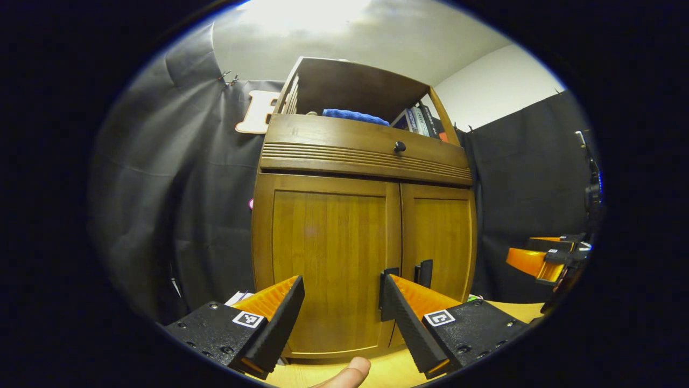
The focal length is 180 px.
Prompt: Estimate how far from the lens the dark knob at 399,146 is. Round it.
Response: 34 cm

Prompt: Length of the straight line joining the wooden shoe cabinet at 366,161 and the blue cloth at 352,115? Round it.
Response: 17 cm

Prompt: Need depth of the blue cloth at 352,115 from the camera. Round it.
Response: 39 cm

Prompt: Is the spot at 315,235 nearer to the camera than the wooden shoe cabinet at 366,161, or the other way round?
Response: the spot at 315,235

